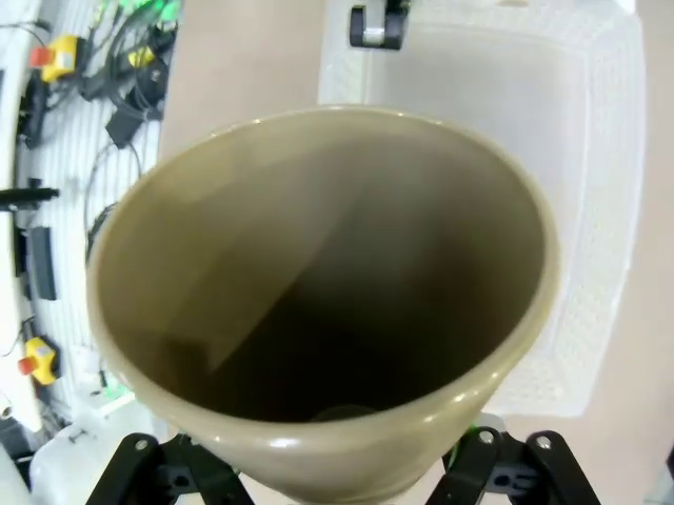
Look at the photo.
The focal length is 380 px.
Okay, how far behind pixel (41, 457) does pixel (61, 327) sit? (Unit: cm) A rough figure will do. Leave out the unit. 25
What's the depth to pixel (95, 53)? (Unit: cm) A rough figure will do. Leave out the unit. 47
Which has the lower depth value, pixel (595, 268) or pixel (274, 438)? pixel (274, 438)
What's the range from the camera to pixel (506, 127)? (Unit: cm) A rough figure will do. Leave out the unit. 28
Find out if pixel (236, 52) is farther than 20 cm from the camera yes
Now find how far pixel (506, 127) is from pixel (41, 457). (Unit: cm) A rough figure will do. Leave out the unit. 71
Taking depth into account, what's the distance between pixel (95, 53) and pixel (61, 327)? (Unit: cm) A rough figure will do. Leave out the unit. 54
